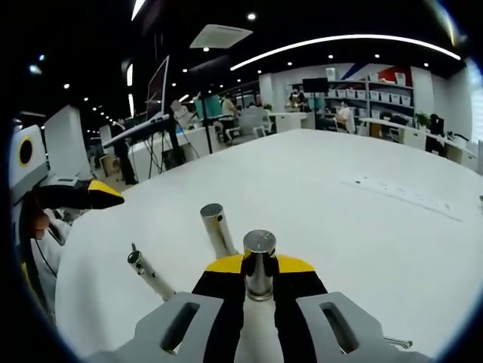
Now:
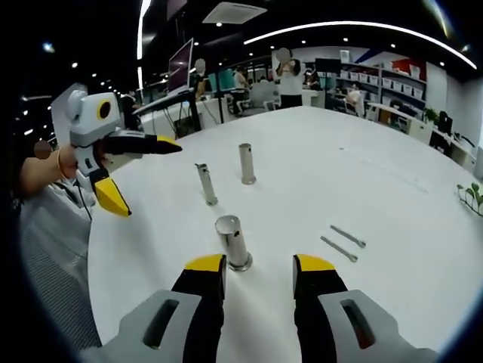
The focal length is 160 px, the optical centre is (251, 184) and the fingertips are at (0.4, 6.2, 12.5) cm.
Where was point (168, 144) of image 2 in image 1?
[105, 193]
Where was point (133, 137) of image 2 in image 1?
[63, 185]
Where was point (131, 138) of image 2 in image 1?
[61, 188]
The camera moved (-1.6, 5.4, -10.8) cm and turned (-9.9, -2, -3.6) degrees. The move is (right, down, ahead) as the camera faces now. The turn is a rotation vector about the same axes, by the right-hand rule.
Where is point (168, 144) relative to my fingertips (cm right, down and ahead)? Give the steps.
In image 1: (105, 193)
Lens distortion: too large to triangulate
Depth ≈ 22.2 cm
Right of the camera ≈ -13.0 cm
Down from the camera ≈ -6.4 cm
Offset = (right, down, depth) - fingertips = (-13.0, -6.4, 22.2) - (0.4, 6.2, 12.5) = (-13.4, -12.6, 9.7) cm
Is that point where the fingertips would close? no
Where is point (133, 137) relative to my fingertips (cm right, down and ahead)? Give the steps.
In image 1: (63, 185)
Lens distortion: too large to triangulate
Depth ≈ 18.9 cm
Right of the camera ≈ -18.1 cm
Down from the camera ≈ -7.3 cm
Offset = (right, down, depth) - fingertips = (-18.1, -7.3, 18.9) - (0.4, 6.2, 12.5) = (-18.5, -13.5, 6.4) cm
Is that point where the fingertips would close? no
